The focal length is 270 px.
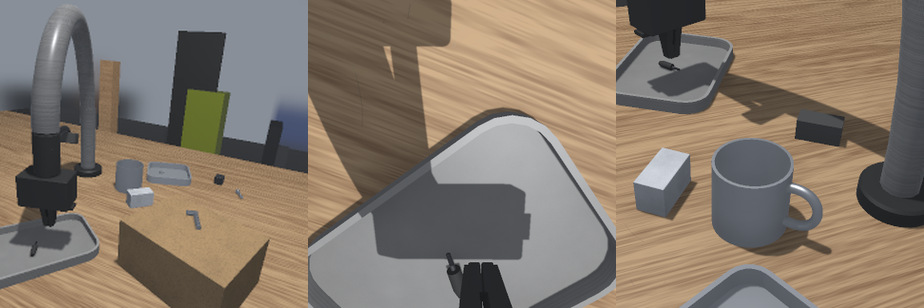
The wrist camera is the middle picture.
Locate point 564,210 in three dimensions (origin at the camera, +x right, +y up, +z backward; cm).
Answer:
(7.0, -3.9, -18.3)

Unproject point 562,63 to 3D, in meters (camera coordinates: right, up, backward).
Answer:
(0.060, 0.054, -0.160)

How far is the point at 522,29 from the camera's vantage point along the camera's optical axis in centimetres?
15.5

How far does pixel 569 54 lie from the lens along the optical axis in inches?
6.25

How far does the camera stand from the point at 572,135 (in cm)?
17.2

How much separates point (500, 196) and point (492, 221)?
2.0 cm

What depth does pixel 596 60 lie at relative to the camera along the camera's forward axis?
0.159m

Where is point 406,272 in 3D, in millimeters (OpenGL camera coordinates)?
(-42, -89, -199)

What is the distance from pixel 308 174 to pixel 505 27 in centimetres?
15.9

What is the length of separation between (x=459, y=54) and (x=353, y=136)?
0.281 feet

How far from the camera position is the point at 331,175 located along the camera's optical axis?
0.182 meters

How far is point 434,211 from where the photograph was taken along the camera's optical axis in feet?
0.607

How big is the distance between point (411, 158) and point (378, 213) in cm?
4.7

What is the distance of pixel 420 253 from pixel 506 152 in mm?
97

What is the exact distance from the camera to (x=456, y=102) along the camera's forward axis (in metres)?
0.167

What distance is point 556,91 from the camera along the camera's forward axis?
16.5 centimetres

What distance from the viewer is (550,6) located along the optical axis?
0.152 metres
